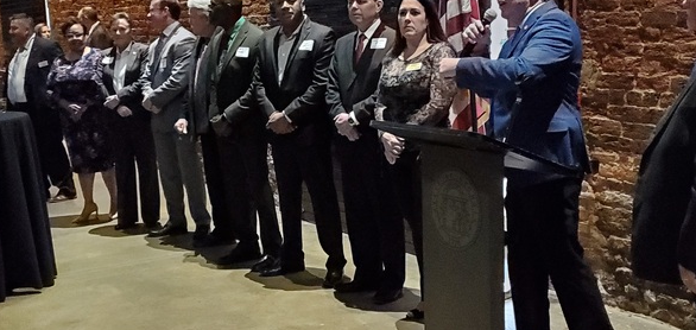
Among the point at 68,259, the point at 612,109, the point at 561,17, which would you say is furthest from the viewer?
the point at 68,259

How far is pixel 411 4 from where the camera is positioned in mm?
3950

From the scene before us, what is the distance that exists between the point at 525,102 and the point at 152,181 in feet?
12.1

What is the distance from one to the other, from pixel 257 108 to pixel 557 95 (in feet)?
7.44

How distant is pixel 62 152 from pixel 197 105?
2815 millimetres

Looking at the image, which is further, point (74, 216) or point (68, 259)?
point (74, 216)

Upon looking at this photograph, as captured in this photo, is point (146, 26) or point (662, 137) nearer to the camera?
point (662, 137)

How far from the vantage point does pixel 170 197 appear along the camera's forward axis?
6222 mm

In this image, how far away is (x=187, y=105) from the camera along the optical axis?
19.0 feet

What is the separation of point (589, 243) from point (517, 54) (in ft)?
4.66

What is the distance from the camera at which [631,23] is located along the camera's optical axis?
3990 mm

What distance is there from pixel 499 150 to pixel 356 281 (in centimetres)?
246

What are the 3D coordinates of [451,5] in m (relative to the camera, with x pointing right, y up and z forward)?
(0.46, 0.70, 4.10)

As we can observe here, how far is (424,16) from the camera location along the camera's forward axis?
3973 millimetres

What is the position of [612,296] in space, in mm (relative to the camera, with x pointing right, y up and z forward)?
(1212, -602, 4311)

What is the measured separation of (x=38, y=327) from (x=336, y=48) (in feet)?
6.47

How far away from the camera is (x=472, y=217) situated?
264cm

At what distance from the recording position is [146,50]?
614cm

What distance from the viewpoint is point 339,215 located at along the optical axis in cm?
492

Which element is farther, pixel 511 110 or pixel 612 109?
pixel 612 109

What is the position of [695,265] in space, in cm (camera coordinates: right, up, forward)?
(85, -25, 230)

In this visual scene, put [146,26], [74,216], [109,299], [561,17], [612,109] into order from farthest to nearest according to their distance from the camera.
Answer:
1. [146,26]
2. [74,216]
3. [109,299]
4. [612,109]
5. [561,17]

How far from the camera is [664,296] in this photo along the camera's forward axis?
4.05 metres
